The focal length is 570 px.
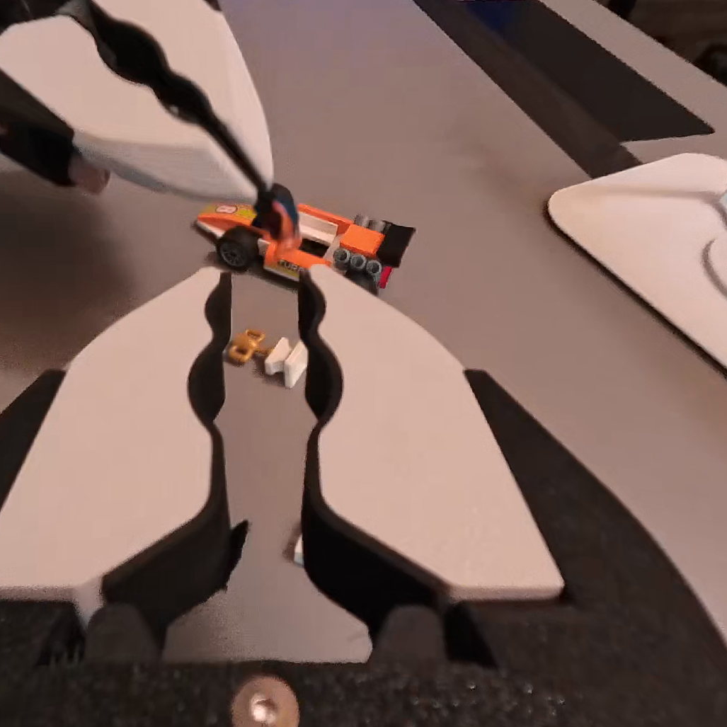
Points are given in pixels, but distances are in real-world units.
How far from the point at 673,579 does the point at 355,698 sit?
0.040 meters

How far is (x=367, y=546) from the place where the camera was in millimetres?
71

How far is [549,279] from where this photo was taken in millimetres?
327

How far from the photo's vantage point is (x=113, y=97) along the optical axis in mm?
152

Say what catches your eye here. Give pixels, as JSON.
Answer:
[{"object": "orange lego race car", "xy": [321, 243]}]

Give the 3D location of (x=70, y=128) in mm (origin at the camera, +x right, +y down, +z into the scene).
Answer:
(-86, -69, 148)

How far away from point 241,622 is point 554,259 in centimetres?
25.1

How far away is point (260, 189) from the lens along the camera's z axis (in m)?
0.165

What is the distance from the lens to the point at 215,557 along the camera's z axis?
3.00 inches

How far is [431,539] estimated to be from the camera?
0.239 feet

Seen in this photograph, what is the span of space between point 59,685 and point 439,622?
0.123ft

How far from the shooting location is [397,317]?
0.110 m

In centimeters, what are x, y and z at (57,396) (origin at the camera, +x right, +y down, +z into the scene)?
(-4.8, 0.5, 8.3)

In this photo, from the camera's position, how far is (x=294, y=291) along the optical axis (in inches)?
11.20
